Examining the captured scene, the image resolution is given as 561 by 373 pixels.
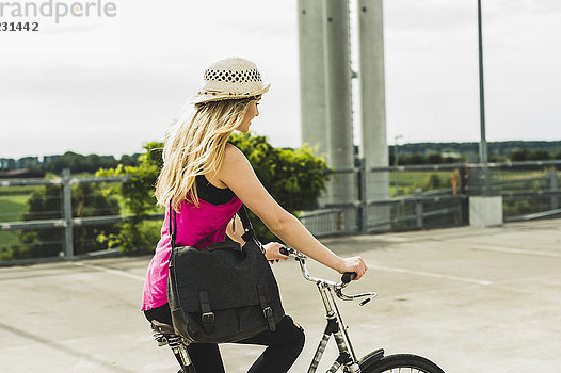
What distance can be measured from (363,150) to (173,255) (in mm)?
20665

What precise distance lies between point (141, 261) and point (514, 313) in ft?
20.2

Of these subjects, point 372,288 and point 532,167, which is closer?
point 372,288

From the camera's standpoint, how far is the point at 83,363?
229 inches

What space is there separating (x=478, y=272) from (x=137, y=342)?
503 cm

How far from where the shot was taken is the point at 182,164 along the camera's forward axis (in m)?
2.90

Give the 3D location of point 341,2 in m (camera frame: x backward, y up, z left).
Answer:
(-19.28, 4.45, -1.48)

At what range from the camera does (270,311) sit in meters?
2.89

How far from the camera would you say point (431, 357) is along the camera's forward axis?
19.0ft

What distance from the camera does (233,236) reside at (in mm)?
3136

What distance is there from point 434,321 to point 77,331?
313 centimetres

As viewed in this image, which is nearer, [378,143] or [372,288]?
[372,288]

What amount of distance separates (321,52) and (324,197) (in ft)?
21.0

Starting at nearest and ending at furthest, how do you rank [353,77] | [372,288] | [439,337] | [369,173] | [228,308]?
[228,308], [439,337], [372,288], [369,173], [353,77]

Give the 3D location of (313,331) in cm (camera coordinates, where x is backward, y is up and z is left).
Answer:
(-670, -123, -27)

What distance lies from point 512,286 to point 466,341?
109 inches

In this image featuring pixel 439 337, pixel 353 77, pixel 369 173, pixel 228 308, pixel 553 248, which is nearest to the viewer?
pixel 228 308

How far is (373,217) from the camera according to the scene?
15.8m

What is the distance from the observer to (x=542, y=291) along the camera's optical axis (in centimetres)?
839

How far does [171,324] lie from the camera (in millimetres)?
2980

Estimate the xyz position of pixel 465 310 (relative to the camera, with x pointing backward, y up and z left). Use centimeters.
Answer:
(-748, -117, -174)

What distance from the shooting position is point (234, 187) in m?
2.85

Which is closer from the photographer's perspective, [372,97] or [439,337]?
[439,337]
